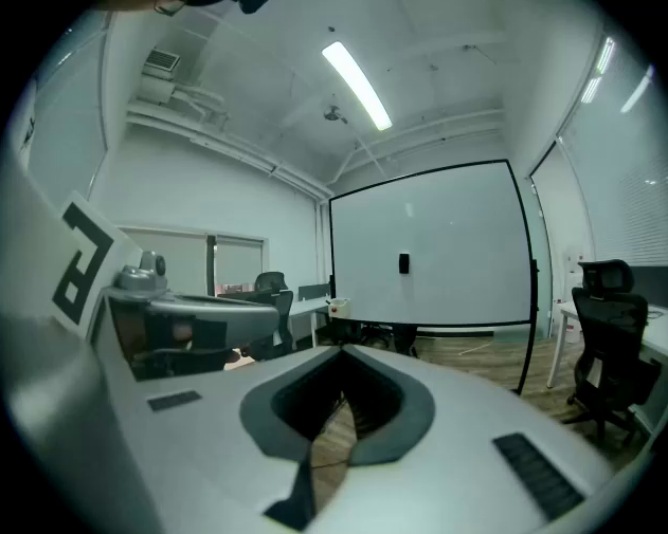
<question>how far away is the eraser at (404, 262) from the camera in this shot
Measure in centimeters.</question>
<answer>81.6 centimeters.</answer>
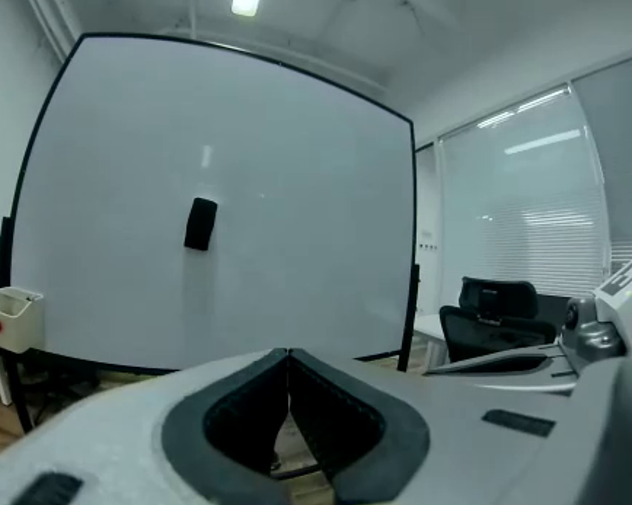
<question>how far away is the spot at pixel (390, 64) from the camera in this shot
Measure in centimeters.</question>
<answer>218.7 centimeters.</answer>
